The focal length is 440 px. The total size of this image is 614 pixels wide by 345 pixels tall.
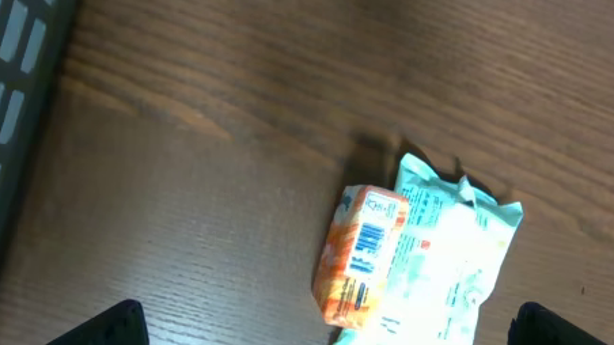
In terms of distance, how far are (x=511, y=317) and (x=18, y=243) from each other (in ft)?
1.023

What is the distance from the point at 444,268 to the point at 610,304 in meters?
0.139

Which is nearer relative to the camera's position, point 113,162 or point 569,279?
point 113,162

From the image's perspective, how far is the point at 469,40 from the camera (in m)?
0.295

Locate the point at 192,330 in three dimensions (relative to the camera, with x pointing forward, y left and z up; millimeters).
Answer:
(270, 70, -96)

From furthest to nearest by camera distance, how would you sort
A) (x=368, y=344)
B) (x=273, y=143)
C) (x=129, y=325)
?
1. (x=273, y=143)
2. (x=368, y=344)
3. (x=129, y=325)

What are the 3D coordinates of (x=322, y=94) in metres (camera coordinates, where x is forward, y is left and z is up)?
(0.284, -0.010, 0.050)

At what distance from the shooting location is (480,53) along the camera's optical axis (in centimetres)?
29.5

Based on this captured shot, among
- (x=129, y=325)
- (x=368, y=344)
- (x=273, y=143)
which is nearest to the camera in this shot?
(x=129, y=325)

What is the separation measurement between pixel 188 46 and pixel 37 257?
154 millimetres

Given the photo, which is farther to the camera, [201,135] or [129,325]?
[201,135]

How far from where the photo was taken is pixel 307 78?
0.930ft

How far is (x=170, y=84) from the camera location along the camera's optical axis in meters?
0.275

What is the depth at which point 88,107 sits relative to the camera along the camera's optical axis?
0.887ft

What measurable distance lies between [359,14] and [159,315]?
0.228m

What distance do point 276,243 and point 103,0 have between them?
184 mm

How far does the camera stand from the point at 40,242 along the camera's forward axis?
265 millimetres

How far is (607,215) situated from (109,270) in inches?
13.04

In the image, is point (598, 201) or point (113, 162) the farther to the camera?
point (598, 201)

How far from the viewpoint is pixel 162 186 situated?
0.893 feet

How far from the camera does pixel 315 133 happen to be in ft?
0.926

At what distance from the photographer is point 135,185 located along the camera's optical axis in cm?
27.1

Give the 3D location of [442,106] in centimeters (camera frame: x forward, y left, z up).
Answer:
(29.1, -9.0, 4.4)
